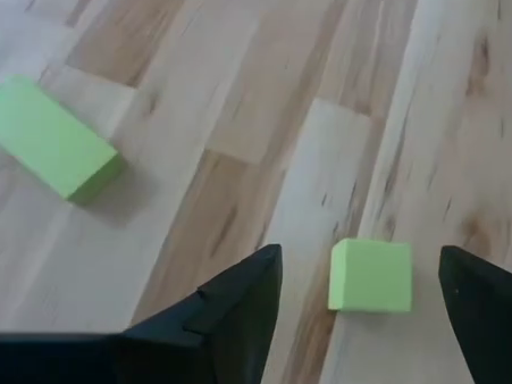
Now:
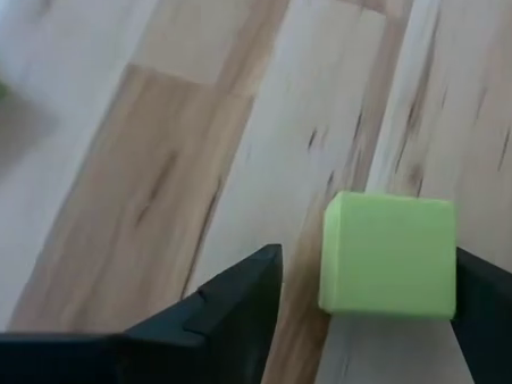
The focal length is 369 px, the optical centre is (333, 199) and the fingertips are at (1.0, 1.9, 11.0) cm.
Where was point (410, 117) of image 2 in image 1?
[387, 186]
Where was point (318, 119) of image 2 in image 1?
[327, 188]
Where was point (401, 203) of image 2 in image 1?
[382, 245]
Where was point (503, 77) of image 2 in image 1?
[447, 161]
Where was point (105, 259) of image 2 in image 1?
[192, 278]
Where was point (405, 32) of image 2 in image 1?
[385, 130]
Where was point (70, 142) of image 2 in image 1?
[169, 200]
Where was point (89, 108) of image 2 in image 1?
[180, 177]
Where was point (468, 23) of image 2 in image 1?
[425, 124]
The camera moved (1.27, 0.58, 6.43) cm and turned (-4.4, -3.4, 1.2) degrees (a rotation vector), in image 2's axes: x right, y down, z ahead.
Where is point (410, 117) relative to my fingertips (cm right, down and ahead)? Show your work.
Same point in image 1: (387, 186)
Lens distortion: small
Corrected for the turn = (387, 186) rotated by (4.4, 3.4, -1.2) degrees = (409, 156)
Parallax in y = 156 - 117 = 39 px
Pixels from centre = 156 - 199 = -43 px
Depth = (focal length · move down - pixels from centre · move ahead) / parallax = (369 · 0.58 - (-43) · 6.43) / 39 = (214.02 - (-276.49)) / 39 = 490.51 / 39 = 12.6 cm
Right of the camera = (x - centre x) · depth / focal length = (410 - 333) · 12.6 / 369 = 2.6 cm
Down from the camera = (y - centre y) · depth / focal length = (117 - 199) · 12.6 / 369 = -2.8 cm
Offset = (right, down, depth) - fingertips = (2.6, -2.8, 12.6) - (1.0, 1.9, 11.0) = (1.6, -4.7, 1.6) cm
Between the fingers? no
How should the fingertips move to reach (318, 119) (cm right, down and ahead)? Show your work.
Same point in image 1: (327, 188)
Lens distortion: small
Corrected for the turn = (327, 188) rotated by (4.4, 3.4, -1.2) degrees = (348, 159)
Parallax in y = 159 - 119 = 40 px
Pixels from centre = 159 - 199 = -40 px
Depth = (focal length · move down - pixels from centre · move ahead) / parallax = (369 · 0.58 - (-40) · 6.43) / 40 = (214.02 - (-257.2)) / 40 = 471.22 / 40 = 11.8 cm
Right of the camera = (x - centre x) · depth / focal length = (318 - 333) · 11.8 / 369 = -0.5 cm
Down from the camera = (y - centre y) · depth / focal length = (119 - 199) · 11.8 / 369 = -2.6 cm
Offset = (right, down, depth) - fingertips = (-0.5, -2.6, 11.8) - (1.0, 1.9, 11.0) = (-1.5, -4.5, 0.8) cm
Between the fingers? no
